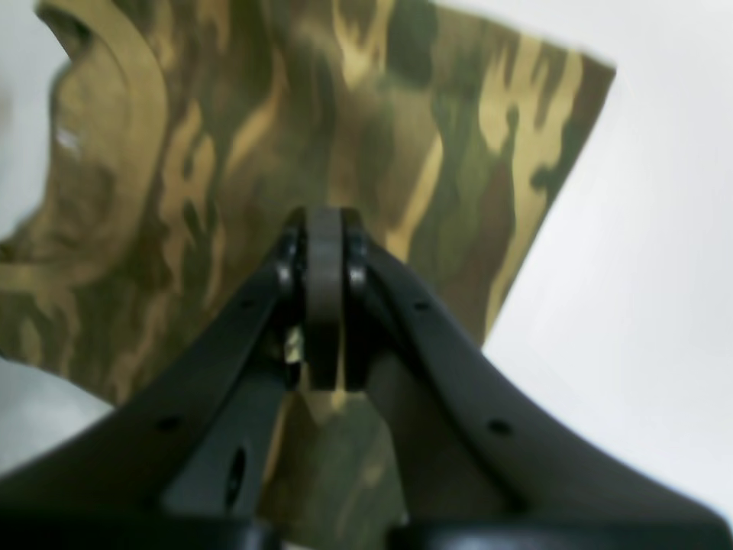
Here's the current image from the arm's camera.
### If you measured straight from the point at (705, 209) to the point at (309, 256) with a ruler, what would you get? Roughly is fine.
It comes to 16 centimeters.

### what depth is the point at (309, 256) at
Roughly is fine.
About 9 centimeters.

### 50 centimeters — is the point at (17, 222) closer than that to the camera? (yes/no)
Yes

### What's the z-distance of the point at (364, 470) from the camera? Roughly is fine.
19 centimeters.

### From this vantage point, how far off is the point at (705, 209)? Roughly is fine.
Somewhere near 17 centimeters.

